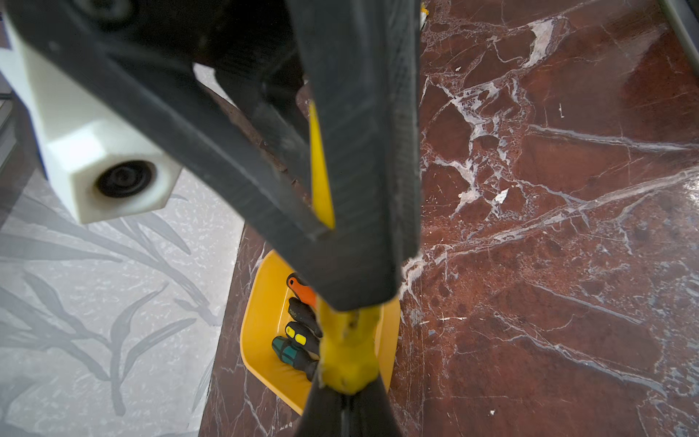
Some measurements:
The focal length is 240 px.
the spot at pixel (68, 277) distance from lens (centimetres):
41
depth to the spot at pixel (102, 211) (centimetres):
9
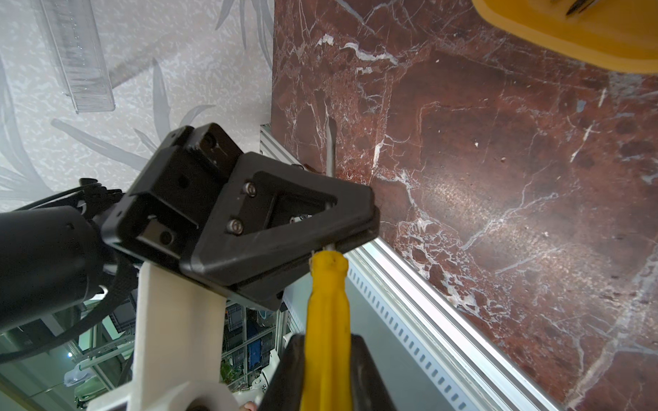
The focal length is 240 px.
the spot at pixel (321, 193) distance from lens (centimetres):
12
depth to the spot at pixel (404, 347) (centimetres):
40
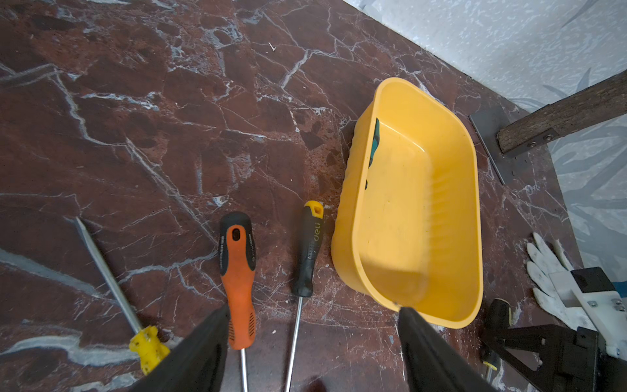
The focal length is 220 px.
the spot at pixel (401, 168) distance from lens (centimetres):
32
depth to the spot at pixel (413, 108) (centimetres):
29
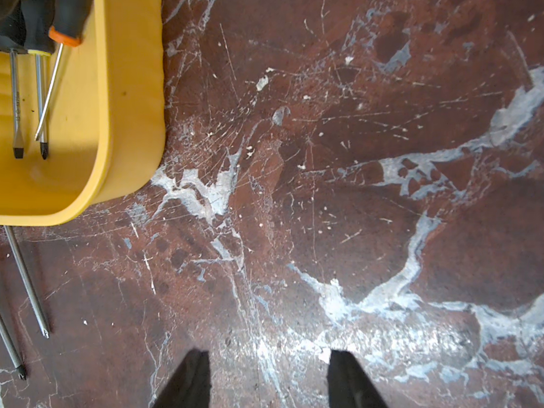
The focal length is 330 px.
the spot at pixel (169, 259) distance from lens (centimetres):
23
depth to the spot at pixel (402, 23) (centimetres):
17
